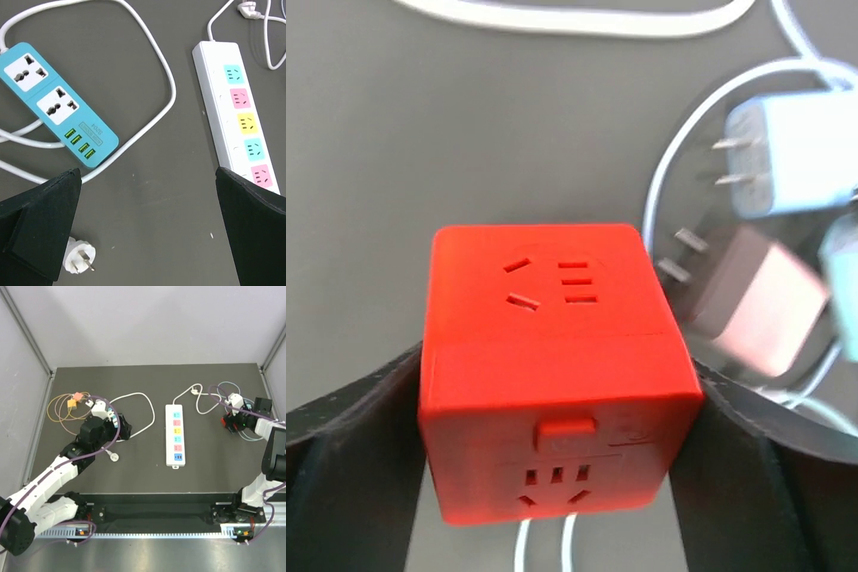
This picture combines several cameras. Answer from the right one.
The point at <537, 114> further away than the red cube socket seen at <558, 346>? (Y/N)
Y
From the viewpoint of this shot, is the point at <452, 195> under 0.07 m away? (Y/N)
N
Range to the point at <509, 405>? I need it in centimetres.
9.0 cm
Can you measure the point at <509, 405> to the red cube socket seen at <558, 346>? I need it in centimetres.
1.7 cm
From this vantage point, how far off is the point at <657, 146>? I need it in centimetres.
17.9 cm
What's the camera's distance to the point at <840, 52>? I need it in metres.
0.195 m
